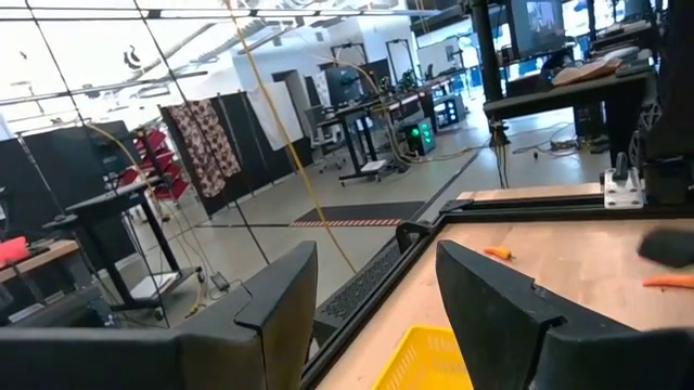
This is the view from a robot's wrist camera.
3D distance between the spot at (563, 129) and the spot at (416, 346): 14.5 feet
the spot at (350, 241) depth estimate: 9.6 feet
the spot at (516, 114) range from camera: 3.8 feet
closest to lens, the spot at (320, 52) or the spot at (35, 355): The spot at (35, 355)
